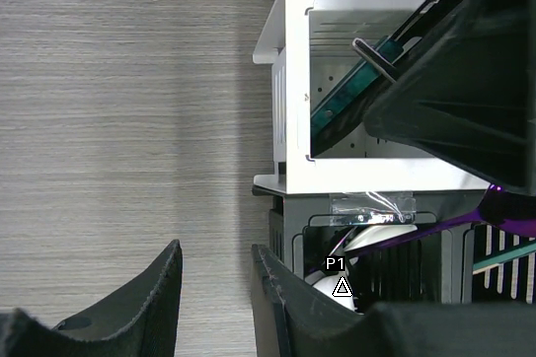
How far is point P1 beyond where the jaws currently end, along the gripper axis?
2.0cm
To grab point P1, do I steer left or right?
Right
